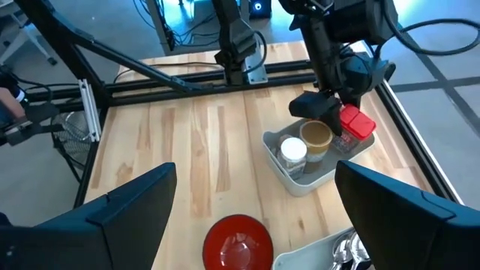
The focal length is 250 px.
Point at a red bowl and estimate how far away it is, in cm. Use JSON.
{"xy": [237, 244], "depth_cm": 42.5}
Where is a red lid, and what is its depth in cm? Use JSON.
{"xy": [361, 126], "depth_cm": 43.1}
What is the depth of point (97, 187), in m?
0.538
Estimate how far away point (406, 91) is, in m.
1.689
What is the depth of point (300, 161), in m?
0.434
